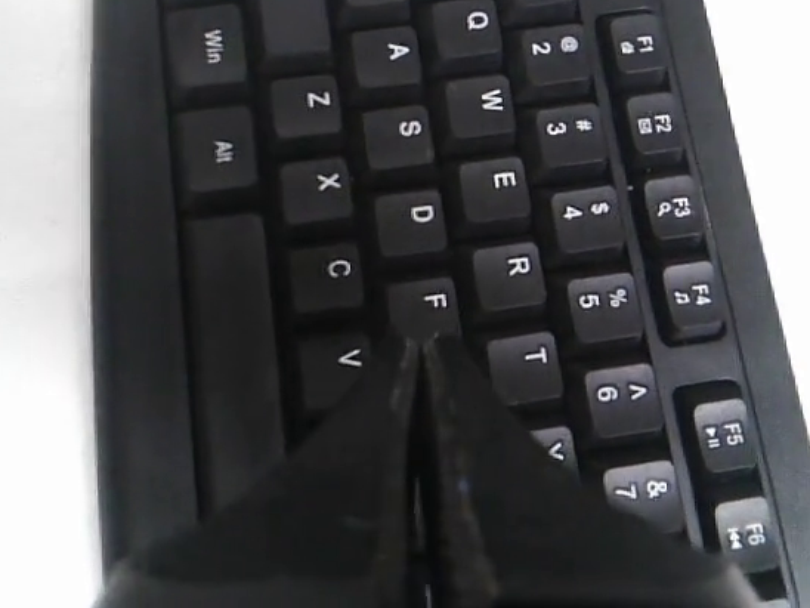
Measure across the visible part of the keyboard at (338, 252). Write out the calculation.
Actual size: about 14.5 cm
Edges: (93, 252), (761, 252)
Apparent size = 761 - 93 = 668 px
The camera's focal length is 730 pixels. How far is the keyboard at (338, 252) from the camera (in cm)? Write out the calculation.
Distance = focal length * actual size / apparent size = 730 * 14.5 / 668 = 15.8 cm
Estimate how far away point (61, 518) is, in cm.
15.7
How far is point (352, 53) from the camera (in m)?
0.160
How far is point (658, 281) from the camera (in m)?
0.154
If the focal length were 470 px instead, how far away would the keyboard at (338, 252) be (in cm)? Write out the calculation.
Distance = focal length * actual size / apparent size = 470 * 14.5 / 668 = 10.2 cm
